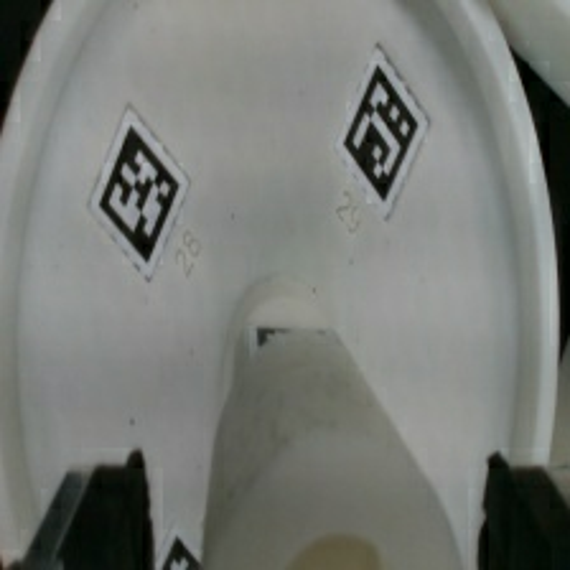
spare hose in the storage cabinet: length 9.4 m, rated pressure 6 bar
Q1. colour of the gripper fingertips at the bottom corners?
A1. black

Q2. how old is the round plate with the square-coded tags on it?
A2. Can't tell the plate's age from a photo.

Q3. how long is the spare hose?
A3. 9.4 m

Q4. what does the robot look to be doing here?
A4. It seems to be reaching for or holding a pale post that sticks up from a round plate with printed markers.

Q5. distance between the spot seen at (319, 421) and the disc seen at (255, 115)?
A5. 9.7 centimetres

